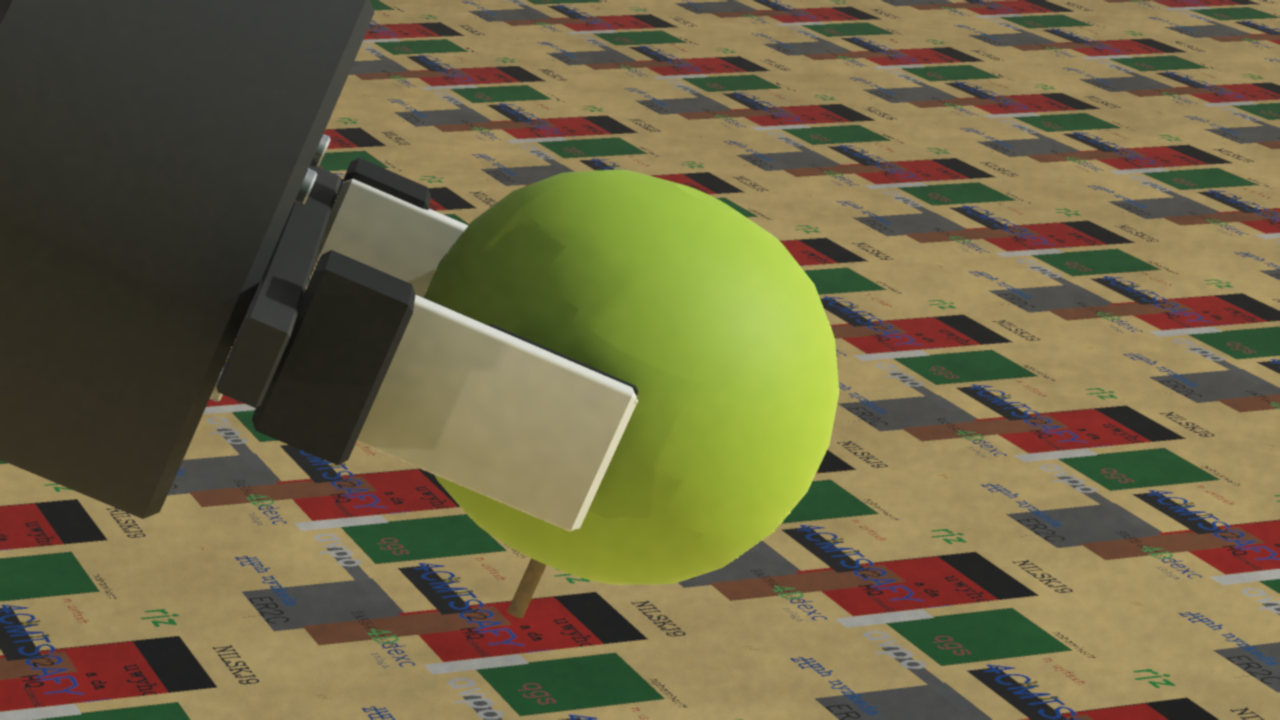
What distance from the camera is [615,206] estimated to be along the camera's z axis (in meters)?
0.471

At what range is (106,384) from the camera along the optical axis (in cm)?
45.0

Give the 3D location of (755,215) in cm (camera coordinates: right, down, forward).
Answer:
(6.6, -8.2, 192.3)

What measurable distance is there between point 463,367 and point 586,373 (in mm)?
16

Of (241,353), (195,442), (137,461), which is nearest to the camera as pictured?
(241,353)

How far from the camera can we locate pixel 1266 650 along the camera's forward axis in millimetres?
1278

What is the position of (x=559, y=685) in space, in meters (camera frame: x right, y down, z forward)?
(-0.029, 0.117, 1.218)

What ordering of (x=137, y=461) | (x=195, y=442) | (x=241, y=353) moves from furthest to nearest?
(x=195, y=442)
(x=137, y=461)
(x=241, y=353)

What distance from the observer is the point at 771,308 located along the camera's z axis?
0.469 metres

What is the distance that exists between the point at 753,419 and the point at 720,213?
0.032m

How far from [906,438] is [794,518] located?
0.130 metres

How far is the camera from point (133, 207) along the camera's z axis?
17.40 inches

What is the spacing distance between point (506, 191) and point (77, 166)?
1519mm

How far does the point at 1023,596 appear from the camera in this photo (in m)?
1.326

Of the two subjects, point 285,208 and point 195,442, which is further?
point 195,442

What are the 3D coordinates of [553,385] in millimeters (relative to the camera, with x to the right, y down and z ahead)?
(-12, 3, 451)

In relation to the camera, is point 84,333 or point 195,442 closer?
point 84,333

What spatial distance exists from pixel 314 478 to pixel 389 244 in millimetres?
927

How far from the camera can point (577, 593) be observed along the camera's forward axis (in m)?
1.312

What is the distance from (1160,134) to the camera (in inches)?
85.62

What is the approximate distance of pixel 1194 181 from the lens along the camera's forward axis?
2.046 metres

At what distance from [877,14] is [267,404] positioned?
2.150 meters

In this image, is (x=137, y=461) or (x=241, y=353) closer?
(x=241, y=353)
